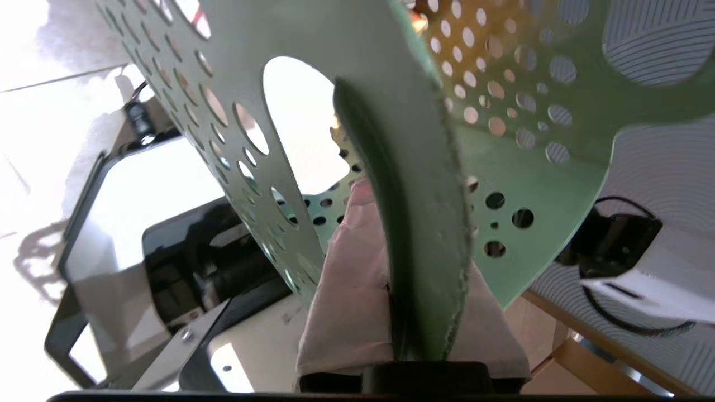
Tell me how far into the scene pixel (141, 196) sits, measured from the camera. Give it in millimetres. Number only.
449
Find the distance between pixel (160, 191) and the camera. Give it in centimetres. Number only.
45.9
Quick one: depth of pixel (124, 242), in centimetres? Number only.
46.3
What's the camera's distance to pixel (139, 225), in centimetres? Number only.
46.3
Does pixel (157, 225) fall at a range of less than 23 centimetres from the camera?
No
